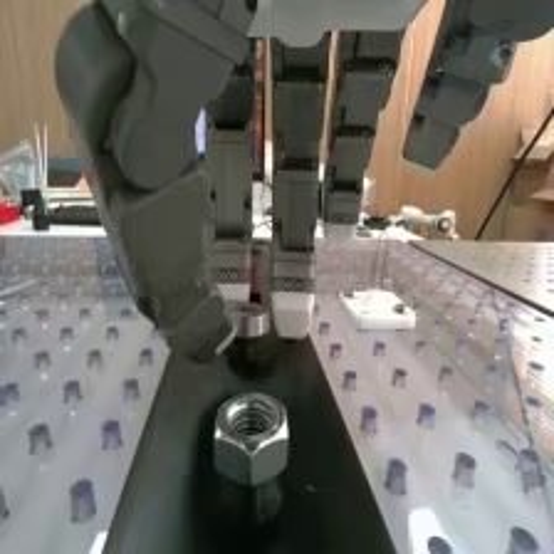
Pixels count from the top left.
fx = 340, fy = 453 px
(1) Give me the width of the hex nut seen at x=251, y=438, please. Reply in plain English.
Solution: The hex nut seen at x=251, y=438: about 0.018 m.
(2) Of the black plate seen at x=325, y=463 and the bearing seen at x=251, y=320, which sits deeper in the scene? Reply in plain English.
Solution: The more distant is the bearing.
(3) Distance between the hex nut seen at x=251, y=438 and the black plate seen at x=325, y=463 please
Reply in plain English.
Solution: About 0.030 m.
